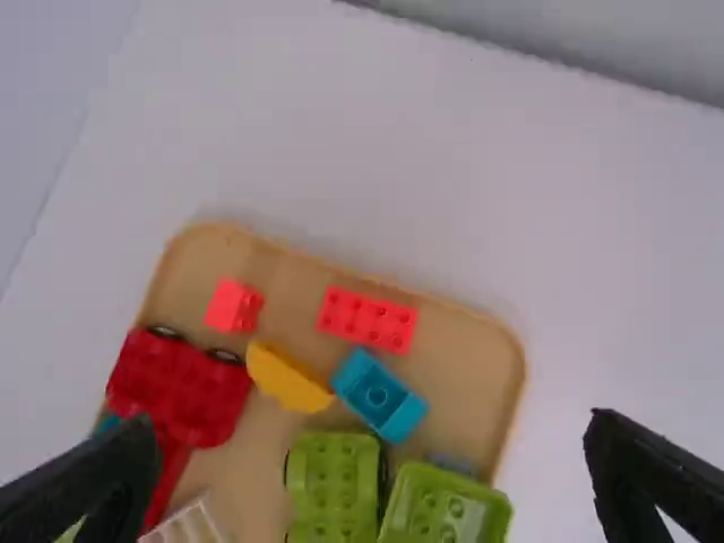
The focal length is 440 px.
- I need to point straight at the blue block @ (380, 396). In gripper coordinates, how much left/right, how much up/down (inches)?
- Right 0.2 inches, down 4.8 inches.
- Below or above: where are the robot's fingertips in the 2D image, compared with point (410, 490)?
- Above.
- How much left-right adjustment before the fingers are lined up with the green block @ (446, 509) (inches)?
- Right 1.7 inches.
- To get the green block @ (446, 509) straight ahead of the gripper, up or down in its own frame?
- Down.
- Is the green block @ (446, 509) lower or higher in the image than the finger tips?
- Lower.
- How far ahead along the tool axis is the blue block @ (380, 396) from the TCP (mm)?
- 149 millimeters.
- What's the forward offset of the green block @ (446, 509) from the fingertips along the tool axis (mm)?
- 98 millimeters.
